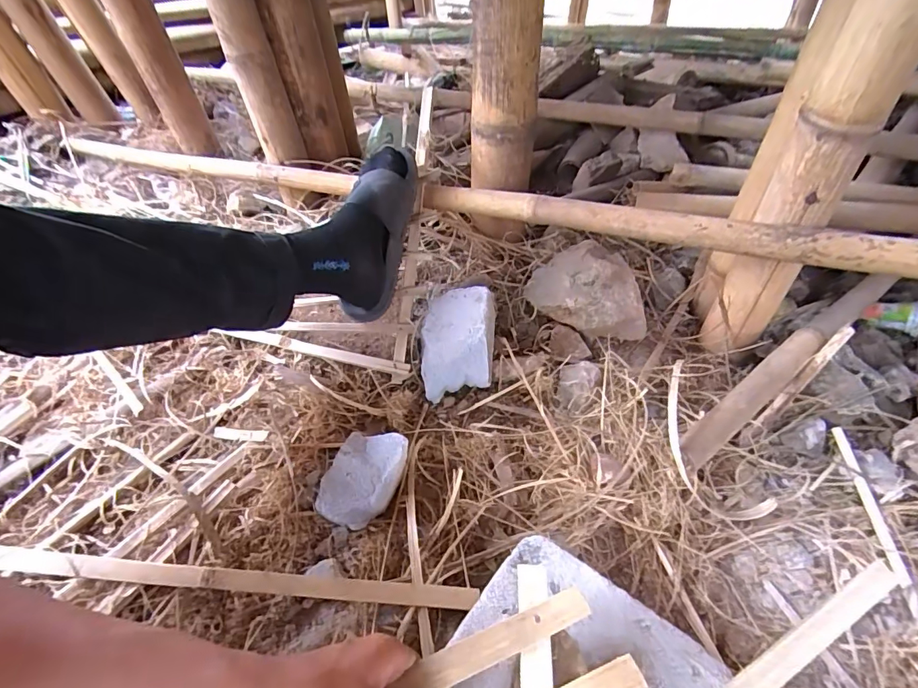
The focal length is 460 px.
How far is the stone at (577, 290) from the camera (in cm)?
73.6
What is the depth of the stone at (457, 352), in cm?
66.8
